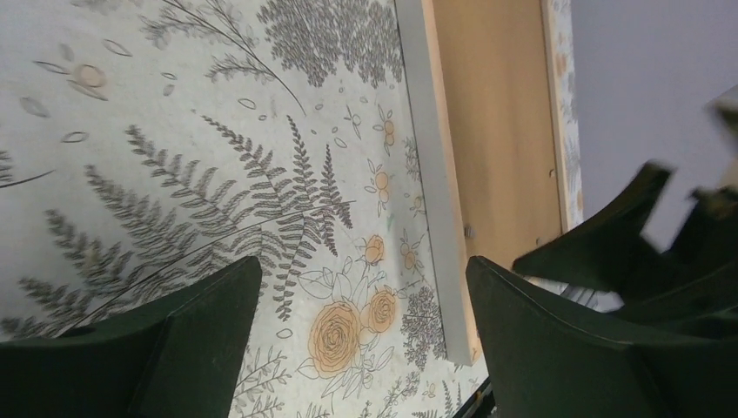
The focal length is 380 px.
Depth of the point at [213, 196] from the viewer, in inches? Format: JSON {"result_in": 6.1}
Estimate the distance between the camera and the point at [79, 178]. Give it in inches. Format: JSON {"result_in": 4.7}
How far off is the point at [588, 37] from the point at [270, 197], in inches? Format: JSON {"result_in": 29.6}
